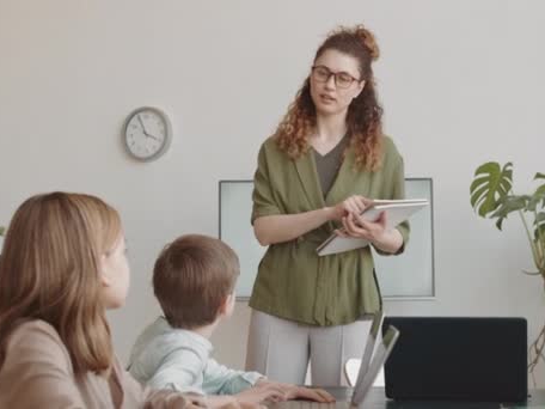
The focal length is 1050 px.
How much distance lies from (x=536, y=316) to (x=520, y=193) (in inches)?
22.5

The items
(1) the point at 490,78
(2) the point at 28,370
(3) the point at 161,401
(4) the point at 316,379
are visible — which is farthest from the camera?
(1) the point at 490,78

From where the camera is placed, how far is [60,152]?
5.36m

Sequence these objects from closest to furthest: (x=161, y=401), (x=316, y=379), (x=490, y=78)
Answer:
1. (x=161, y=401)
2. (x=316, y=379)
3. (x=490, y=78)

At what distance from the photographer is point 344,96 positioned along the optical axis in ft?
9.75

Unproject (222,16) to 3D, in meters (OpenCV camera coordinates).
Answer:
(-0.25, -0.93, 5.19)

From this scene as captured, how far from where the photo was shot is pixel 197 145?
5.20 metres

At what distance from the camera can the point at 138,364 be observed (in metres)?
2.12

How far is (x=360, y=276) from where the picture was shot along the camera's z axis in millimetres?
2933

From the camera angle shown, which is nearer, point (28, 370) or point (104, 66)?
point (28, 370)

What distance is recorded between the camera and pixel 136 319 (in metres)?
5.25

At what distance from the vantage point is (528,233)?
15.0 feet

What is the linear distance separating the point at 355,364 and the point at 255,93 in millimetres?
2608

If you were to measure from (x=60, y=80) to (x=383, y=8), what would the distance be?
66.3 inches

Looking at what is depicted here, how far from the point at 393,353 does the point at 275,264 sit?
888mm

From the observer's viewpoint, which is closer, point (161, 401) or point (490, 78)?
point (161, 401)

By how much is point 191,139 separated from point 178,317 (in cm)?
306

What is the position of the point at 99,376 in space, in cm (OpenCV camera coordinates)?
(-27, 27, 164)

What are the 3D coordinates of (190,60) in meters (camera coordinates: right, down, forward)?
(-0.41, -0.72, 5.22)

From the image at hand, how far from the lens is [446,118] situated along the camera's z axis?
196 inches

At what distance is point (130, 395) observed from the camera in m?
1.76

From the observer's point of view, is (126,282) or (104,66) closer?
(126,282)

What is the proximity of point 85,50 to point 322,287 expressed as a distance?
289 centimetres
